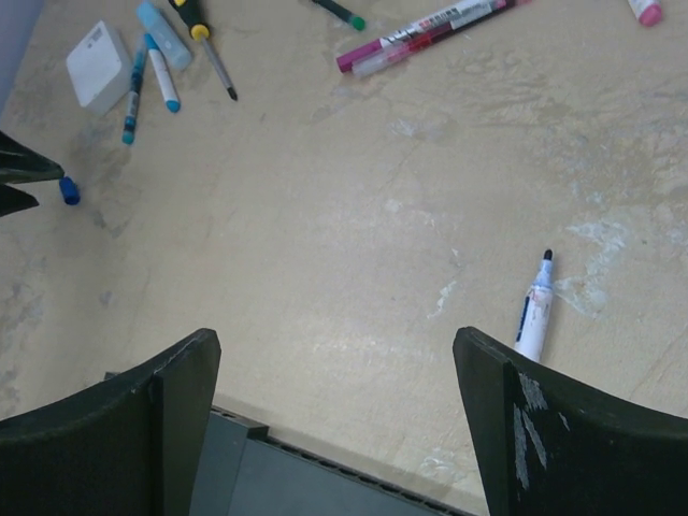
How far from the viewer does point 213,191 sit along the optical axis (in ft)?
1.403

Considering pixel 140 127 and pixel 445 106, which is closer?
pixel 445 106

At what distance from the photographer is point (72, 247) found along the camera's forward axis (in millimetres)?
499

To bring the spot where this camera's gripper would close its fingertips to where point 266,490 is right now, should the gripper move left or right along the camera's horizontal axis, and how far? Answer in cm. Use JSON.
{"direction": "left", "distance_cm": 4.9}

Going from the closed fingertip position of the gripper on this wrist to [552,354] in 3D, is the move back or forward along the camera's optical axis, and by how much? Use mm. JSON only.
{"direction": "forward", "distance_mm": 124}

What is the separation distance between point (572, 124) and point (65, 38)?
652 millimetres

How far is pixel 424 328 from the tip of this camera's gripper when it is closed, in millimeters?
171

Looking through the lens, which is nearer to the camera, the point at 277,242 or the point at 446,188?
the point at 446,188

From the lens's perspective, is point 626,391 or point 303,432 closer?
point 626,391

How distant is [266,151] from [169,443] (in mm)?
339

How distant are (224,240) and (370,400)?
0.622 feet

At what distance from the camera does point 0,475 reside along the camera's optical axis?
2.06 inches

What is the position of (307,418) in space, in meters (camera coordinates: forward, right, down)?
(0.328, -0.025, 0.113)

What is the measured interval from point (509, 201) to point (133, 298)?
34.1 cm

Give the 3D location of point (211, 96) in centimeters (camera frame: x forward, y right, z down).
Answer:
(46.3, -13.2, -16.0)

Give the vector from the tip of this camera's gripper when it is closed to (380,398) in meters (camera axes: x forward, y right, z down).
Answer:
(0.161, 0.026, 0.065)

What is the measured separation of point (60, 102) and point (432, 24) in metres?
0.484

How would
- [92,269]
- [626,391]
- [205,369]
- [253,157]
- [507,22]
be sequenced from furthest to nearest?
[92,269], [253,157], [507,22], [626,391], [205,369]

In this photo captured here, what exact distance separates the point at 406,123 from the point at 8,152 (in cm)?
35.8

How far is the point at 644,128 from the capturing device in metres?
0.282

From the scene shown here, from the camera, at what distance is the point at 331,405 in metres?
0.323

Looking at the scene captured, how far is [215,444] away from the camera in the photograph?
0.327m

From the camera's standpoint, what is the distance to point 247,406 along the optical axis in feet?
1.155

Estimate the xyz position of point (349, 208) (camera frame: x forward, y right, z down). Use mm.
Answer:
(358, 4, -38)

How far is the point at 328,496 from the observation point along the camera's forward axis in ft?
0.934

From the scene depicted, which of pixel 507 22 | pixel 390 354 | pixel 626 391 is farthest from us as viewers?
pixel 507 22

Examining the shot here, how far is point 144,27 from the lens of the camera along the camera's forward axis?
0.549 metres
